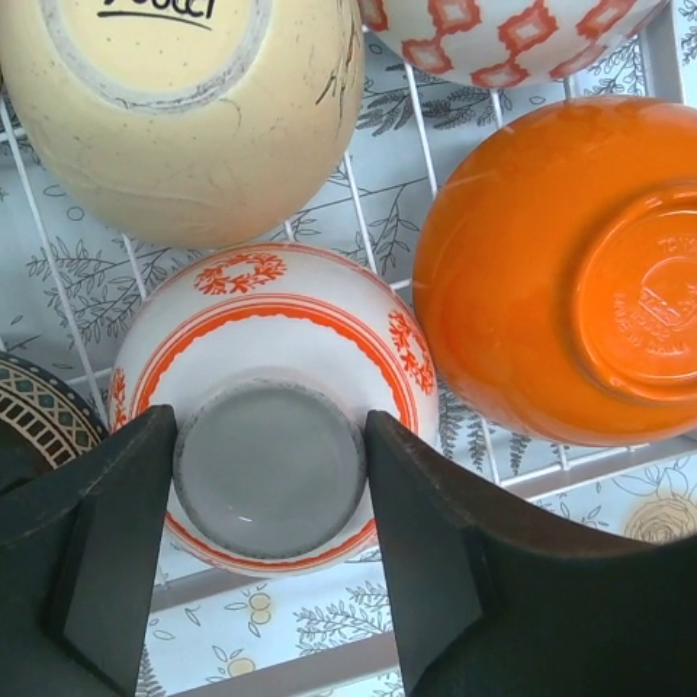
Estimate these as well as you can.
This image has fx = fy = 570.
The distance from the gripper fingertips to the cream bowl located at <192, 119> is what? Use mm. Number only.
76

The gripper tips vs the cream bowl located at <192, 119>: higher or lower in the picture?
lower

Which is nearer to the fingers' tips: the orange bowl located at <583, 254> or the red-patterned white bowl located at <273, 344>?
red-patterned white bowl

